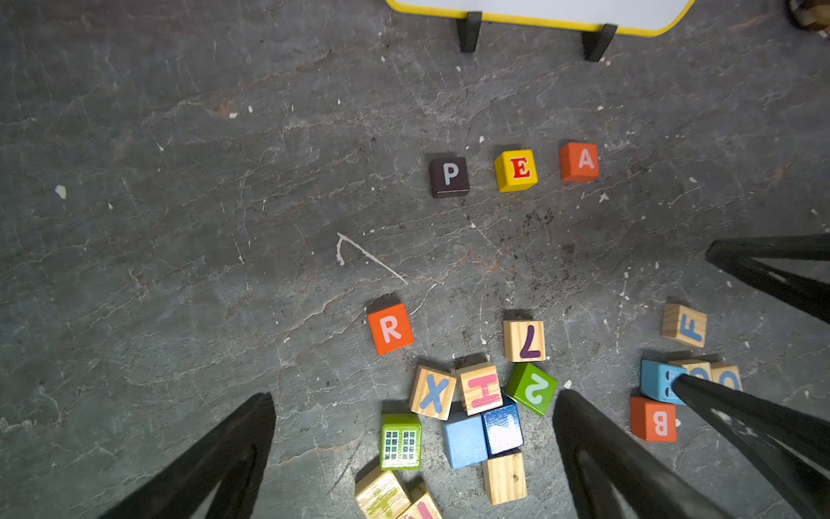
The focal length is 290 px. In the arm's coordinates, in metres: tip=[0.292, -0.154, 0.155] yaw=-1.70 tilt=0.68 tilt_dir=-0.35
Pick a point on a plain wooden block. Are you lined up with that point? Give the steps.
Plain wooden block: pixel (505, 483)
Where the gripper would land if lowered vertically: (386, 354)
Error right in the picture ~ 0.090 m
Error up in the picture ~ -0.091 m
Picture right, in the arm's axes = (cos(yaw), sin(yaw)) = (cos(-1.70), sin(-1.70)) = (-0.129, -0.992)
Picture up, in the arm's axes = (-sin(yaw), cos(yaw)) = (0.992, -0.129)
Move = error right * picture right + error up * picture up = 0.090 * (-0.129, -0.992) + (-0.091) * (0.992, -0.129) = (-0.102, -0.078) m
New position = tip + move = (0.292, -0.154) + (-0.102, -0.078) = (0.190, -0.232) m
Length of the move = sqrt((-0.102)**2 + (-0.078)**2) = 0.128 m
Lined up (within 0.02 m)? 0.128 >= 0.02, so no
